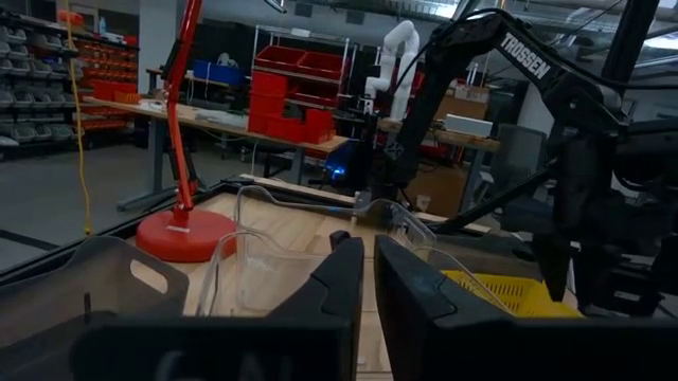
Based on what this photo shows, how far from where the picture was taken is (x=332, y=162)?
2.742 metres

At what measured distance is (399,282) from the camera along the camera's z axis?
0.251 ft

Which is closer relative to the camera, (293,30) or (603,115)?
(603,115)

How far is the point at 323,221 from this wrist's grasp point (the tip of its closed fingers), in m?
0.641

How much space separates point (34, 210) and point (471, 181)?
3092 mm

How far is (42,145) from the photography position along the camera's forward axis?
11.830 feet

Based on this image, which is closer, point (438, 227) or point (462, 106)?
point (438, 227)

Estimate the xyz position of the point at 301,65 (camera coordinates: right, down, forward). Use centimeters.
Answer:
(-42.8, -137.0, 364.7)

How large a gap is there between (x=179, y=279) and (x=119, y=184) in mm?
3451

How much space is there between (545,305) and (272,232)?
448 mm

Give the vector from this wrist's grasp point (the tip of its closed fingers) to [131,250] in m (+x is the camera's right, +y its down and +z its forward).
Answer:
(-0.218, 0.037, 0.227)

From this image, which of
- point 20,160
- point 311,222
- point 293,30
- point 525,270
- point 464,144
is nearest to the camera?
point 525,270

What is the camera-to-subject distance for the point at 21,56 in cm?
339.8

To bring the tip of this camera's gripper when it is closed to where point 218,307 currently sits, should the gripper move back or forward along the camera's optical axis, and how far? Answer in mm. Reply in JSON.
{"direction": "forward", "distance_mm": 287}

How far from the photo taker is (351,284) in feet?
0.236

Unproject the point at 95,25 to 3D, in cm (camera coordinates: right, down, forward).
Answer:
(-297.1, -202.9, 410.1)

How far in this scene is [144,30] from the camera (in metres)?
4.593

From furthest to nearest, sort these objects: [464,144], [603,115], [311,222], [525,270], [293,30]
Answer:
[293,30], [464,144], [311,222], [525,270], [603,115]

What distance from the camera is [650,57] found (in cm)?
436.3

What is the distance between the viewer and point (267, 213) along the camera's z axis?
0.729 m

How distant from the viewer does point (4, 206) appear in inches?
94.81

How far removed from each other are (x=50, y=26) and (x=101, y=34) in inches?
22.92

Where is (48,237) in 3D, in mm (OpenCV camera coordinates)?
(-1830, 275, 2115)

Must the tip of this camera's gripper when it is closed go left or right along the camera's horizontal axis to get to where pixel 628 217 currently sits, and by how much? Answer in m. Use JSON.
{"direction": "right", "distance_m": 0.315}

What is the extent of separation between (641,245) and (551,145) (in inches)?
6.18

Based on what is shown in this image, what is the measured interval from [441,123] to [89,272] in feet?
7.570
